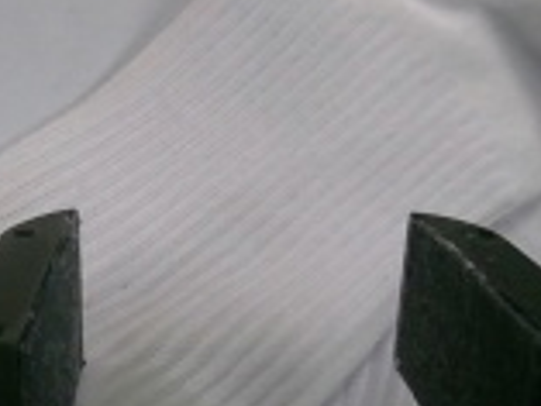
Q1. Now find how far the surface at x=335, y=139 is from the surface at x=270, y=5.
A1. 3.7 centimeters.

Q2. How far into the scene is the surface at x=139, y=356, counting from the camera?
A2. 11.1 centimeters.

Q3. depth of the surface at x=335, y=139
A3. 15.5 centimeters.

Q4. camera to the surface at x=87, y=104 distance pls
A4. 14.6 centimeters.

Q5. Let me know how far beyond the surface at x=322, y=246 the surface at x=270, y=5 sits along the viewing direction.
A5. 3.2 centimeters.

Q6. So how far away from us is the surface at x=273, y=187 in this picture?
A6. 14.3 centimeters.

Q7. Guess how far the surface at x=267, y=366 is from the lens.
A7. 11.8 centimeters.

